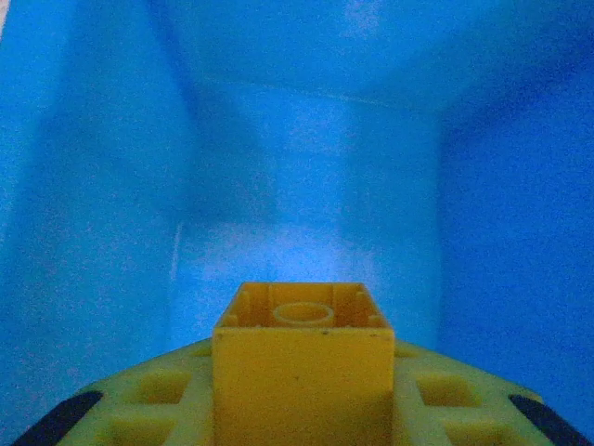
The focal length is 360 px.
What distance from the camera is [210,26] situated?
0.142 meters

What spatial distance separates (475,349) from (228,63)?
0.166 m

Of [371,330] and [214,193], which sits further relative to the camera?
[214,193]

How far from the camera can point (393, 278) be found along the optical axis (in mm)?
175

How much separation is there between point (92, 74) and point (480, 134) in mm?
152

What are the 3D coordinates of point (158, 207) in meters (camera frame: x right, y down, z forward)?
(-0.052, -0.006, 0.134)

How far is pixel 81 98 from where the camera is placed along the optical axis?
7.9cm

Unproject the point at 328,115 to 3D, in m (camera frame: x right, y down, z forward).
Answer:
(0.016, -0.055, 0.186)

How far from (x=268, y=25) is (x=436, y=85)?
0.269 feet

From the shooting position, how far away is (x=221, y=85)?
179mm

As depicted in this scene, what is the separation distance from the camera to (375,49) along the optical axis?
0.149 m

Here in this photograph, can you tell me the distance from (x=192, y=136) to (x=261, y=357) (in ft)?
0.429

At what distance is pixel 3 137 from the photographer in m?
0.060

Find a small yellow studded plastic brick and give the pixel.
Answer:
(303, 373)

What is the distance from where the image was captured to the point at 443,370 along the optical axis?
0.070 metres

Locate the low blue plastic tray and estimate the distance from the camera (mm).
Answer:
(306, 186), 179 mm

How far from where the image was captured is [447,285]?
0.173 meters

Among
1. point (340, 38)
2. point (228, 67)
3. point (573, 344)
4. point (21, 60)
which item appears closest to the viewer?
point (21, 60)

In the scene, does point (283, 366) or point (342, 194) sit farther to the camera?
point (342, 194)
